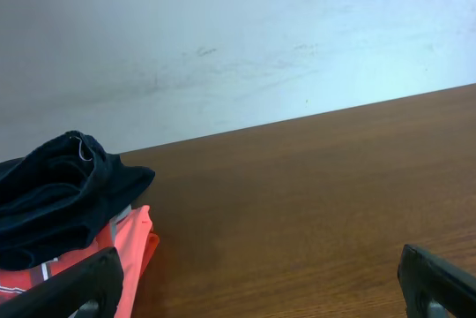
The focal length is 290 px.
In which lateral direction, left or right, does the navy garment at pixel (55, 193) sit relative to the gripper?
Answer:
Left.
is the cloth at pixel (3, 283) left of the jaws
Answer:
Yes.
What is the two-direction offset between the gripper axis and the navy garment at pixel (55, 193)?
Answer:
Left: 0.162 meters, then down: 0.049 meters.
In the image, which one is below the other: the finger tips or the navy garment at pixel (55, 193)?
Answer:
The finger tips.
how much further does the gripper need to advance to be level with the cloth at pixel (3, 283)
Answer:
0.057 meters.
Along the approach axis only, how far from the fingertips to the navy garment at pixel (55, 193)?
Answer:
0.116 meters.
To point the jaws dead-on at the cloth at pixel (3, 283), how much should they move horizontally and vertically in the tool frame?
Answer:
Left: 0.165 meters, then down: 0.080 meters.
